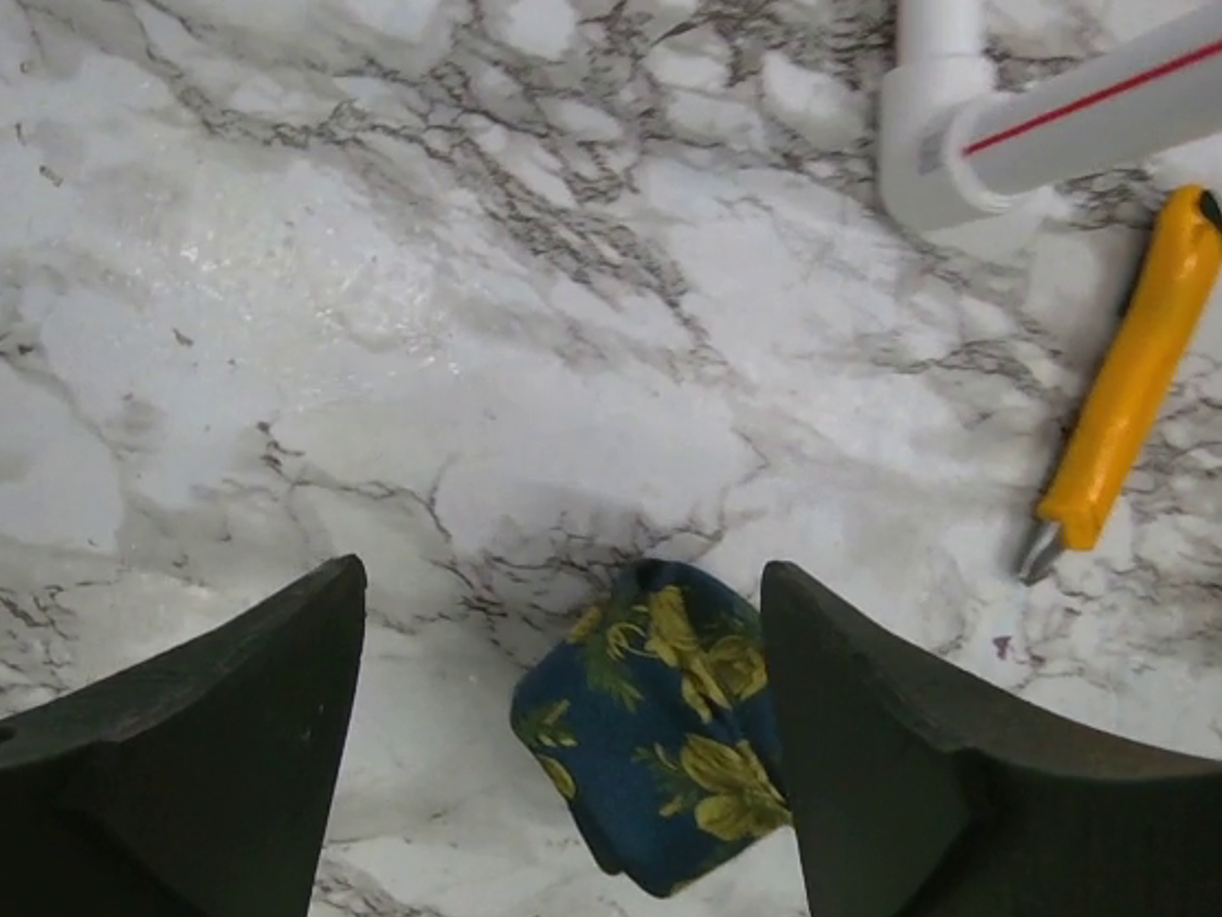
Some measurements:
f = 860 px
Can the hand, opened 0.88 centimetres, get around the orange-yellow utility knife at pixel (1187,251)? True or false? False.
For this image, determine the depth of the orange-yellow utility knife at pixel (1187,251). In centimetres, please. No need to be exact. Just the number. 29
